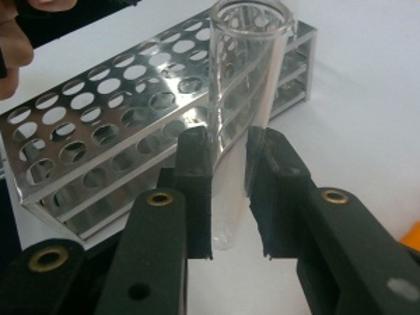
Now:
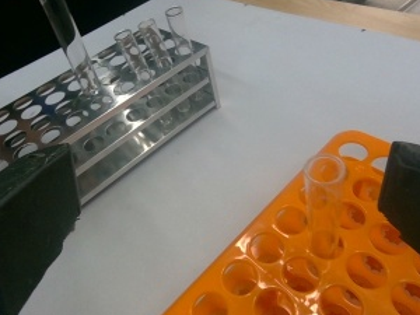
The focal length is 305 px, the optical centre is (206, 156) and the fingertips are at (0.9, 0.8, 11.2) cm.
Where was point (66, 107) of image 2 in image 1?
[148, 84]
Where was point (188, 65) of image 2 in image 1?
[290, 49]
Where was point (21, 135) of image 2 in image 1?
[99, 112]
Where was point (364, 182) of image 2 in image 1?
out of view
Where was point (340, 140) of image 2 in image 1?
out of view
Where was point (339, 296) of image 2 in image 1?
out of view
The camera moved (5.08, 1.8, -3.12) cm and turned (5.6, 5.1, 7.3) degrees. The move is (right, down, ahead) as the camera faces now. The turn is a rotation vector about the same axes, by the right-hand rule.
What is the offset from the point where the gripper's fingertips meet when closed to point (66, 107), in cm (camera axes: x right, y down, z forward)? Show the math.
In image 1: (148, 84)
Lens distortion: small
Without the rotation = (148, 84) rotated by (-5.6, -5.1, -7.3) degrees = (114, 123)
Shift in x = 114 - 66 = 48 px
Pixels from centre = 114 - 206 = -92 px
Depth = (focal length * move right - pixels from centre * move ahead) / shift = (305 * 5.08 - (-92) * (-3.12)) / 48 = (1549.4 - 287.04) / 48 = 1262.36 / 48 = 26.3 cm
Right of the camera = (x - centre x) * depth / focal length = (66 - 206) * 26.3 / 305 = -12.1 cm
Down from the camera = (y - centre y) * depth / focal length = (107 - 156) * 26.3 / 305 = -4.2 cm
From the fingertips = (right, down, depth) - fingertips = (-12.1, -4.2, 26.3) - (0.9, 0.8, 11.2) = (-13.0, -5.0, 15.1) cm
Would the fingertips close on that exact spot? no
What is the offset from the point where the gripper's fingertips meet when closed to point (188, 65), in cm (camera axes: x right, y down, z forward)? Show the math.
In image 1: (290, 49)
Lens distortion: small
Without the rotation = (290, 49) rotated by (-5.6, -5.1, -7.3) degrees = (248, 75)
Shift in x = 248 - 188 = 60 px
Pixels from centre = 248 - 206 = 42 px
Depth = (focal length * move right - pixels from centre * move ahead) / shift = (305 * 5.08 - 42 * (-3.12)) / 60 = (1549.4 - (-131.04)) / 60 = 1680.44 / 60 = 28.0 cm
Right of the camera = (x - centre x) * depth / focal length = (188 - 206) * 28.0 / 305 = -1.7 cm
Down from the camera = (y - centre y) * depth / focal length = (65 - 156) * 28.0 / 305 = -8.4 cm
From the fingertips = (right, down, depth) - fingertips = (-1.7, -8.4, 28.0) - (0.9, 0.8, 11.2) = (-2.6, -9.2, 16.8) cm
Would the fingertips close on that exact spot? no
